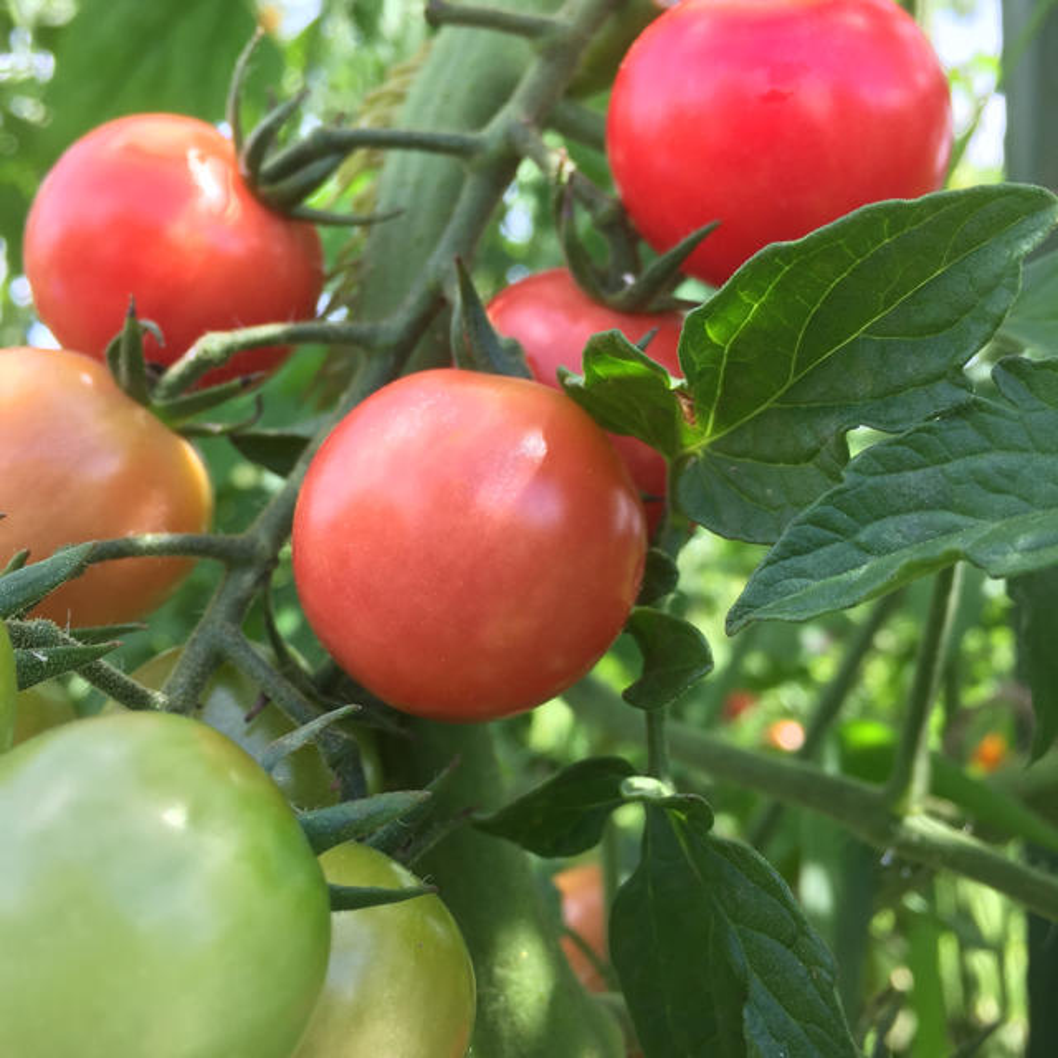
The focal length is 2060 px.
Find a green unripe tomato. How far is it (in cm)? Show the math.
Pixel: (390, 971)
Endpoints: (372, 848), (402, 1057)
Size in the image = √((402 − 372)² + (1057 − 848)²) = 211 px
Actual size ≈ 3.4 cm
Depth = focal length × actual size ÷ size in the image = 2060 × 3.4 ÷ 211 = 33.2 cm
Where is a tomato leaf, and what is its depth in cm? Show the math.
Pixel: (719, 953)
Endpoints: (643, 837), (805, 1055)
Size in the image = √((805 − 643)² + (1055 − 837)²) = 272 px
Actual size ≈ 4.9 cm
Depth = focal length × actual size ÷ size in the image = 2060 × 4.9 ÷ 272 = 37.1 cm
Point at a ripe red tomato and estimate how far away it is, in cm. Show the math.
Pixel: (468, 544)
Endpoints: (399, 706), (534, 382)
Size in the image = √((534 − 399)² + (706 − 382)²) = 351 px
Actual size ≈ 6.2 cm
Depth = focal length × actual size ÷ size in the image = 2060 × 6.2 ÷ 351 = 36.4 cm
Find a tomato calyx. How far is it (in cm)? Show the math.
Pixel: (620, 252)
Endpoints: (554, 197), (685, 308)
Size in the image = √((685 − 554)² + (308 − 197)²) = 172 px
Actual size ≈ 3.5 cm
Depth = focal length × actual size ÷ size in the image = 2060 × 3.5 ÷ 172 = 41.9 cm
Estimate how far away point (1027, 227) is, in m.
0.340
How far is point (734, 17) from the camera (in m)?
0.412
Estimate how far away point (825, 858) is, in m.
0.616
